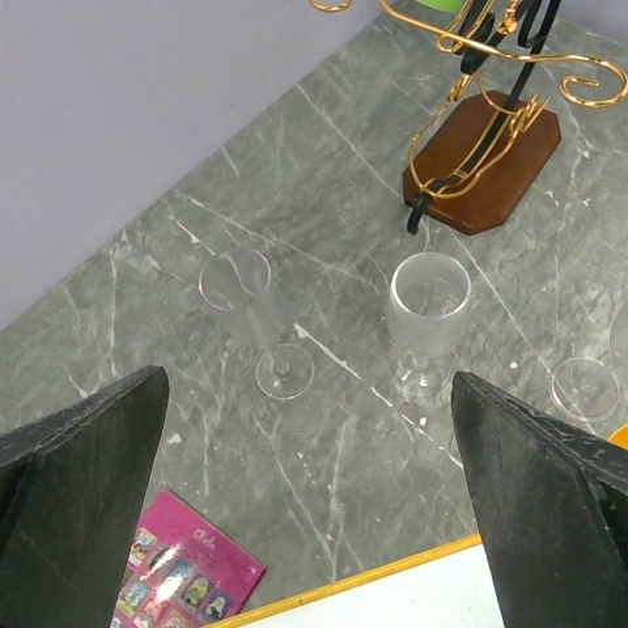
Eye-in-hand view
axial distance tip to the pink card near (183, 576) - 1.6 in
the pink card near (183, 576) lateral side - left
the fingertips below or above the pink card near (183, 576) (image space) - above
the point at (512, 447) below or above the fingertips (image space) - below
